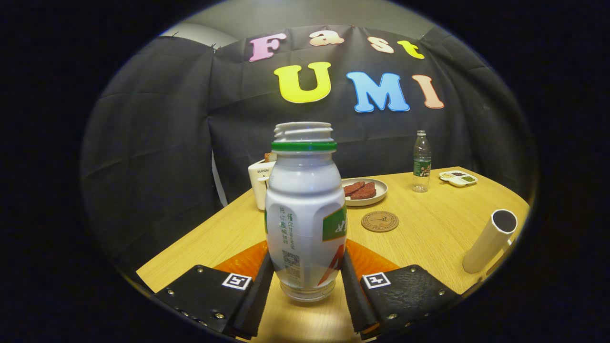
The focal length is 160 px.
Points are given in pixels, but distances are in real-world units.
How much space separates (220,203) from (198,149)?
37.8cm

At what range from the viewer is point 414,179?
42.0cm

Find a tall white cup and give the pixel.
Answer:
[491,241]

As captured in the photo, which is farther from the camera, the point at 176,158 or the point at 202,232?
the point at 176,158

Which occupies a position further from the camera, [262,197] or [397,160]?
[397,160]

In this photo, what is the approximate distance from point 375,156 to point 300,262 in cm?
76.0

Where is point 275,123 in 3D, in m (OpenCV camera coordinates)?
(-0.167, -0.306, 0.716)

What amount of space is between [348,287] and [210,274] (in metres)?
0.086

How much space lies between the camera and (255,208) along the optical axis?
0.456 meters

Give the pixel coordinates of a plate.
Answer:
(379,196)

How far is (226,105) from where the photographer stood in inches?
27.11

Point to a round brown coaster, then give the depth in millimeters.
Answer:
(379, 221), 307 millimeters

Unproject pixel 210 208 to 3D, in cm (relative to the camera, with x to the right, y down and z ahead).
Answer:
(-52.7, 18.8, 70.2)

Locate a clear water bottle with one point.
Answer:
[421, 162]

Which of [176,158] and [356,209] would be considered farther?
[176,158]

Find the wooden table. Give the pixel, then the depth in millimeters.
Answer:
(428, 238), 210 millimeters

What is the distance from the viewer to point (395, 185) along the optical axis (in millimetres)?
507

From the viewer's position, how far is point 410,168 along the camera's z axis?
29.30 inches

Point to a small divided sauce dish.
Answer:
(459, 178)

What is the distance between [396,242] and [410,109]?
84.9 cm

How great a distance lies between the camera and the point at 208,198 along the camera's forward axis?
69.4 centimetres

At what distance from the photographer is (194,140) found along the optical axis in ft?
2.030

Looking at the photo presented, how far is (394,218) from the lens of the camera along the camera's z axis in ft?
0.999
